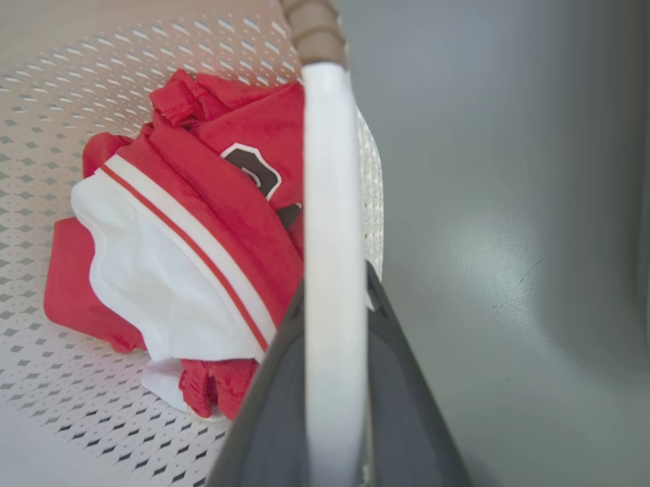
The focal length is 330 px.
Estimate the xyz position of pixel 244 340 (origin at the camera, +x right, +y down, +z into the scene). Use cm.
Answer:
(-3.5, 4.3, 14.7)

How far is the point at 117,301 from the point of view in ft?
0.562

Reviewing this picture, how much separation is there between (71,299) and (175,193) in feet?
0.350

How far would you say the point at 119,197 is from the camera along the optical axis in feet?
0.534

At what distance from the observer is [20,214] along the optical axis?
0.715ft

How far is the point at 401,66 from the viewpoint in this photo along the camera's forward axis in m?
0.244

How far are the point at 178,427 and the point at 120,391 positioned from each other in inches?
1.95

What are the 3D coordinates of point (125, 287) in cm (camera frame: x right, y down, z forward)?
(-10.1, 2.3, 16.8)

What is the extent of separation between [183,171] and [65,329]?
0.143 m

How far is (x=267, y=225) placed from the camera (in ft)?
0.523

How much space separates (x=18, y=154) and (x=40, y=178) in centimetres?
2.0

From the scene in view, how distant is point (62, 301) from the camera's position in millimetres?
198

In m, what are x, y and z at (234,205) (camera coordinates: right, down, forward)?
(-0.044, -0.018, 0.162)

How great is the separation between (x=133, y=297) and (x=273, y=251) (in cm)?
7.9

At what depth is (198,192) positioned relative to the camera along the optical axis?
0.162 metres

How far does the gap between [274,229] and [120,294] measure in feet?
0.290

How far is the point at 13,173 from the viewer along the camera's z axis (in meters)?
0.215

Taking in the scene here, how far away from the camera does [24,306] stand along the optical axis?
0.212 metres
